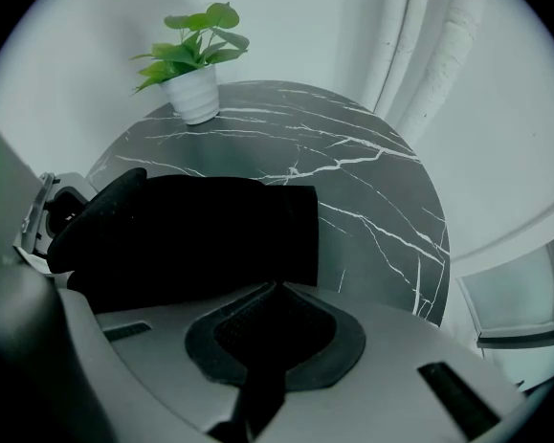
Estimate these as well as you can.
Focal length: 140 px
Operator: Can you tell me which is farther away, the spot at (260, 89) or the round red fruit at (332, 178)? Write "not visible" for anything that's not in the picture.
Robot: not visible
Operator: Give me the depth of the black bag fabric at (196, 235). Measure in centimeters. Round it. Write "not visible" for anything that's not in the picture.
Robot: Estimated at 12cm.
